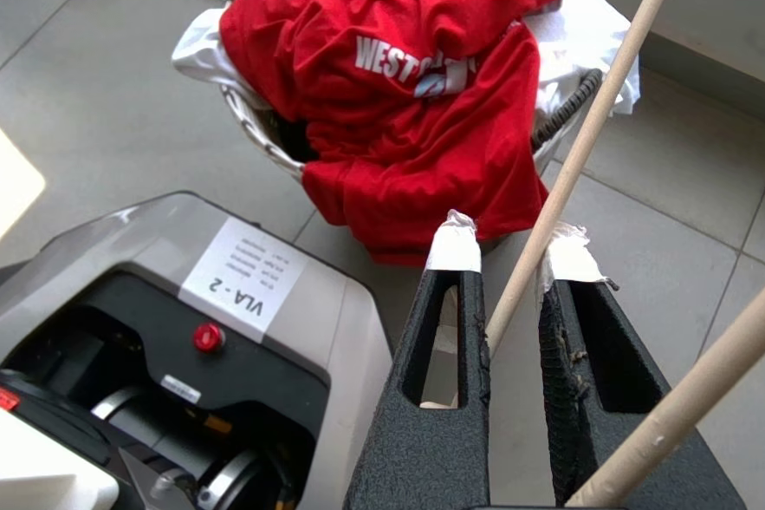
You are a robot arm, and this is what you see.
Operator: gripper aperture needed for the white label near (243, 276)?
[A] 9.9 cm
[B] 20.2 cm
Robot: A
Operator: The garment near (378, 43) or the laundry basket: which one is farther away from the camera?
[A] the garment
[B] the laundry basket
Robot: B
Operator: Tell me the distance from the viewpoint to the white label near (243, 276).
[A] 29.5 cm
[B] 56.5 cm
Robot: B
